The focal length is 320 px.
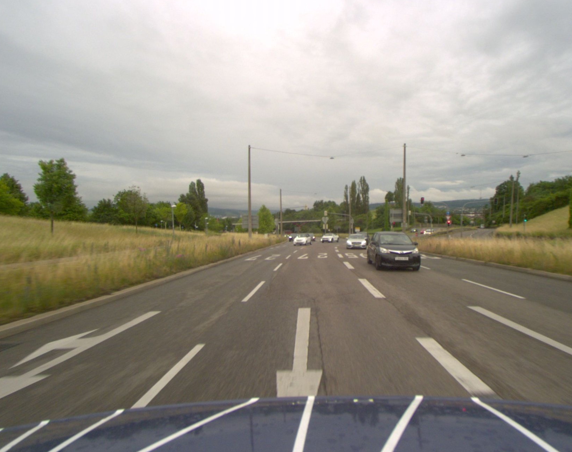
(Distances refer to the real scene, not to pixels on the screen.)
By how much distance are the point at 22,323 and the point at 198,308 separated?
10.0 ft

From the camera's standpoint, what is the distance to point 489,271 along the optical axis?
12.4 metres

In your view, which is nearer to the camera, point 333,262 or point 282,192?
point 333,262

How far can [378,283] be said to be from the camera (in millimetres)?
9621

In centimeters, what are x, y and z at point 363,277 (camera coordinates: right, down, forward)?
(274, 179, 1077)

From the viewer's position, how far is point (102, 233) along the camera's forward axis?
29851 millimetres

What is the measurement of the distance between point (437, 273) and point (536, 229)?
142 feet

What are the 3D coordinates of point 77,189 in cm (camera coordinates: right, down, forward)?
(-1401, -247, 2315)

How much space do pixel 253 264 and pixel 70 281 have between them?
9.58 meters

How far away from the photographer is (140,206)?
36.1 meters

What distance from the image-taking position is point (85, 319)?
6892mm

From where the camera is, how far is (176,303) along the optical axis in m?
8.01

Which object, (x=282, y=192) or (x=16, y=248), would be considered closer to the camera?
(x=16, y=248)

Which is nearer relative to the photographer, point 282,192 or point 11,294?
point 11,294

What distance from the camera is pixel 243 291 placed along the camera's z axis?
9514 mm

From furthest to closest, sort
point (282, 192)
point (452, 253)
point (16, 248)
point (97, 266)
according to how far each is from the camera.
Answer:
1. point (282, 192)
2. point (452, 253)
3. point (16, 248)
4. point (97, 266)

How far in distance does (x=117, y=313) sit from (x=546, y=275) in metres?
13.2

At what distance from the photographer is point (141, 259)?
39.5 feet

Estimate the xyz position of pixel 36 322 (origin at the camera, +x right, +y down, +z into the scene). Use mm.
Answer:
(-4551, 1799, 6269)

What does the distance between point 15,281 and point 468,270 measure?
14818mm

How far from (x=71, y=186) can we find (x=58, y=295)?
18726 mm

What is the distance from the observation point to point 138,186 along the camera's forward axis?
36.1 meters

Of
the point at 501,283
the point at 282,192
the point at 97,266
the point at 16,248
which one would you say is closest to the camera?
the point at 501,283
